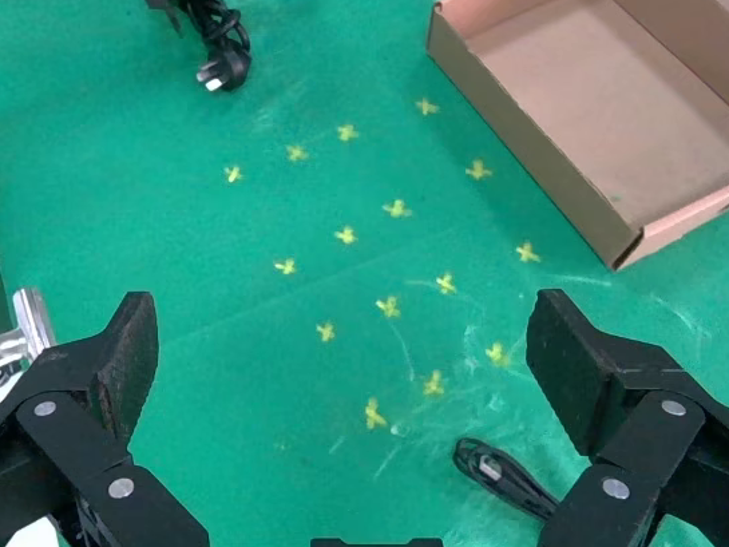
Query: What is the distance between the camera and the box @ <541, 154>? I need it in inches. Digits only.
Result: 17.0
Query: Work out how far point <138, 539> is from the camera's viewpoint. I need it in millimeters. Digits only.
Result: 70
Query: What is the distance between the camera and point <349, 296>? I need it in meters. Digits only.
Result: 0.403
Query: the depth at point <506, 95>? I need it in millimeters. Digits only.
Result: 438
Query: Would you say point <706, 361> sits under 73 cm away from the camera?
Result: yes
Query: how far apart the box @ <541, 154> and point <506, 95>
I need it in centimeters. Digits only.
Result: 5.1
